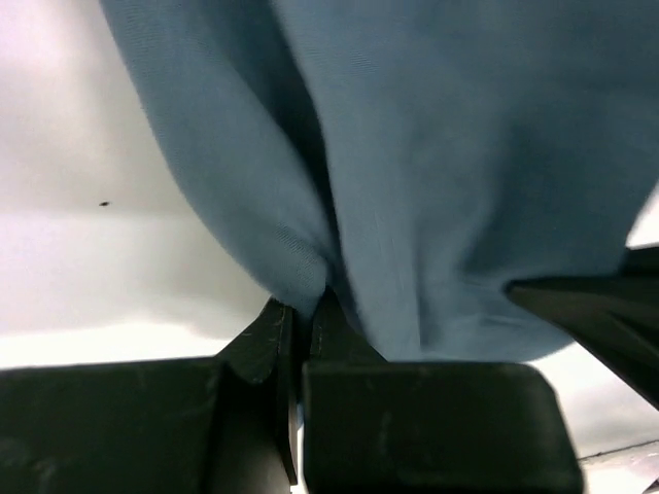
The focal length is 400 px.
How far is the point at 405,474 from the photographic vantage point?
0.03 meters

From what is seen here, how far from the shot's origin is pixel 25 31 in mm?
121

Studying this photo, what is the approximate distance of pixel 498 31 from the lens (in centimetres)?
14.1

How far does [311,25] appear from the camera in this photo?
0.386 ft

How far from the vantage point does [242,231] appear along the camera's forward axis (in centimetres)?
12.5

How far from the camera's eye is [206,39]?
0.11 metres

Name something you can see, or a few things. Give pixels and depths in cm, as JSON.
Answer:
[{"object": "blue cloth", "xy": [443, 154], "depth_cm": 15.8}]

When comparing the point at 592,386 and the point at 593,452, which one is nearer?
the point at 592,386

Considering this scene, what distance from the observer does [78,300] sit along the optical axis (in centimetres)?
17.3

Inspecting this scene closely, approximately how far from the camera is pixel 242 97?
0.12m

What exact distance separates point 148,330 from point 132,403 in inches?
6.94

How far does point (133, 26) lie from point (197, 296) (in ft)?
0.38

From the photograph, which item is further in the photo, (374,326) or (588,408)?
(588,408)

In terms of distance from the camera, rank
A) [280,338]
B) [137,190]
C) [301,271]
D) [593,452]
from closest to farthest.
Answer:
[280,338] < [301,271] < [137,190] < [593,452]

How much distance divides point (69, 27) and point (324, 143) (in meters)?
0.09

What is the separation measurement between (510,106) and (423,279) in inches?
3.03

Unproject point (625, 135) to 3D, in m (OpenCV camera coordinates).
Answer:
(0.109, -0.042, 0.149)

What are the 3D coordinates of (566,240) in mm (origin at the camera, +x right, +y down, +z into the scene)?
(95, -3, 163)
